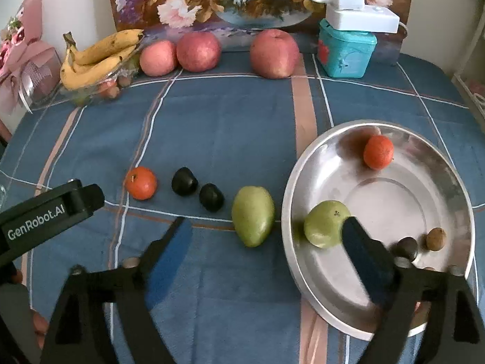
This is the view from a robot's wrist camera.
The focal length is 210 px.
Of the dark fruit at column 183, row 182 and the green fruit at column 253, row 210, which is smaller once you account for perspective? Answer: the dark fruit
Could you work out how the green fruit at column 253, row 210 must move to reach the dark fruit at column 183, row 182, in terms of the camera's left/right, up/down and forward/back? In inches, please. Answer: left by 3 in, then up by 1 in, then forward by 1 in
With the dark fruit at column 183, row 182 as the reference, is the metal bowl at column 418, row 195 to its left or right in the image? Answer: right
